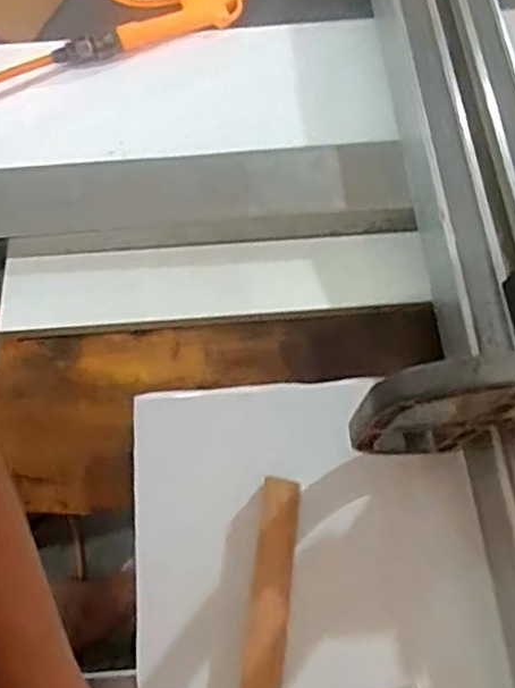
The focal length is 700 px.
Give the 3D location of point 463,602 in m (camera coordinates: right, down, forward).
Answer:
(0.142, 0.175, 0.518)

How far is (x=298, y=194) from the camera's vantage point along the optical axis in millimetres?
581

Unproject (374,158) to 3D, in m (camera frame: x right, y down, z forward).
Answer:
(0.098, -0.162, 0.590)

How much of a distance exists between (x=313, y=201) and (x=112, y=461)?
0.26m

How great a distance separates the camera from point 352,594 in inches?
19.39

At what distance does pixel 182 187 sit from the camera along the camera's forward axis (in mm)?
585

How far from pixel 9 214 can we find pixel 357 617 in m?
0.40

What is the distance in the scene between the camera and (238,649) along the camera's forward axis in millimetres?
457

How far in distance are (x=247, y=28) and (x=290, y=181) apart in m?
0.20

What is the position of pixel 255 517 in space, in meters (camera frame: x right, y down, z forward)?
(-0.003, 0.110, 0.479)

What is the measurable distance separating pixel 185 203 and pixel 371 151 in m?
0.17

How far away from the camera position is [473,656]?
51.0cm

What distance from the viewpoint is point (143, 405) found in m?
0.52

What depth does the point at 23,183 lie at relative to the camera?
0.58 m

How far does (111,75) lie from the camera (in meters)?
0.64

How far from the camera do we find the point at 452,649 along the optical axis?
20.01 inches
